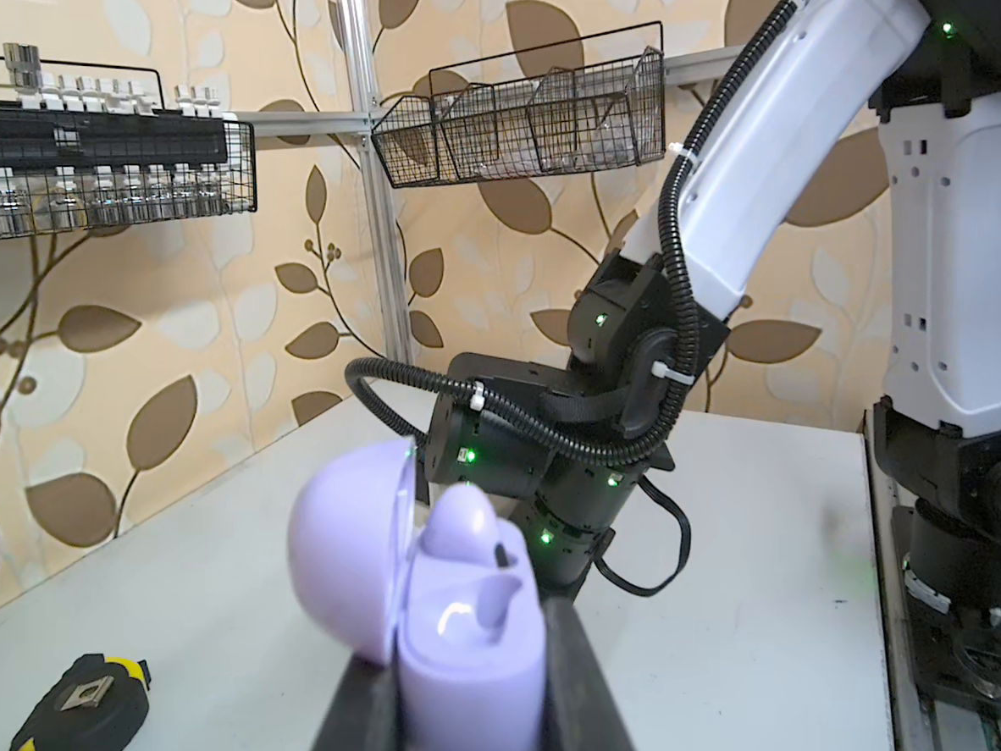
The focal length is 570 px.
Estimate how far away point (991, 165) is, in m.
0.32
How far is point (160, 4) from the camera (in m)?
0.68
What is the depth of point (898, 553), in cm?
46.3
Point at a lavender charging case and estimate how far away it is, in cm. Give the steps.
Pixel: (445, 616)
Opposite edges: (377, 664), (531, 572)
Apparent size = √((531 − 377)² + (664 − 572)²) = 179 px
True size ≈ 2.3 cm
Distance = focal length × true size / apparent size = 570 × 2.3 / 179 = 7.3 cm
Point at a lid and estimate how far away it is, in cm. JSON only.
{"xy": [354, 504], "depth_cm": 7.7}
